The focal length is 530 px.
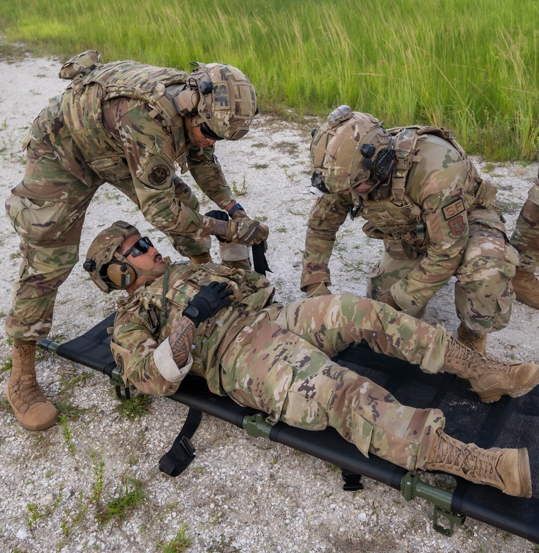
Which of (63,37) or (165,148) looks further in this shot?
(63,37)

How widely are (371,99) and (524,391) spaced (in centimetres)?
470

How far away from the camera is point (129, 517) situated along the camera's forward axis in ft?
8.34

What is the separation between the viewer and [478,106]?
5.79 meters

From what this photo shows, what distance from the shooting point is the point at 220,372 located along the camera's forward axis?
2.69 meters

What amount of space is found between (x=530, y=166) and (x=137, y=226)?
3928 mm

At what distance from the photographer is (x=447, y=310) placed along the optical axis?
3734 mm

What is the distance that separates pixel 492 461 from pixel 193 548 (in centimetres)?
135

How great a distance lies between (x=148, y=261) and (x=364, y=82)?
14.6 ft

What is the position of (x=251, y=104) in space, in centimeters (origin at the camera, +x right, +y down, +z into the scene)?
(-9, -90, 277)

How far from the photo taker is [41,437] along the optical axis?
3.04 m

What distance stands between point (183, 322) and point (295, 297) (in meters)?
1.58

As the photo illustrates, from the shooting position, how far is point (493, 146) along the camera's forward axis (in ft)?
18.0

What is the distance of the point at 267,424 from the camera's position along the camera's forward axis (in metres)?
2.57

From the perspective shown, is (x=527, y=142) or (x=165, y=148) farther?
(x=527, y=142)

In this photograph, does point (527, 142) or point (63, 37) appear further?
point (63, 37)

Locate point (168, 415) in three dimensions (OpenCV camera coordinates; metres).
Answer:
(-0.59, 0.81, 3.10)

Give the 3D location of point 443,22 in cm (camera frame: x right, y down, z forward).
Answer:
(218, -318, 666)

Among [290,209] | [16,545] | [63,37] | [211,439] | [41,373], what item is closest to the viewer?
[16,545]

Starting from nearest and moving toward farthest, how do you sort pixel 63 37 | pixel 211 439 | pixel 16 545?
pixel 16 545
pixel 211 439
pixel 63 37

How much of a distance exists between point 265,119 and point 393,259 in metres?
4.21

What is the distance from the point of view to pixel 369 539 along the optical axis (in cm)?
234

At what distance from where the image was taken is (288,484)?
263cm
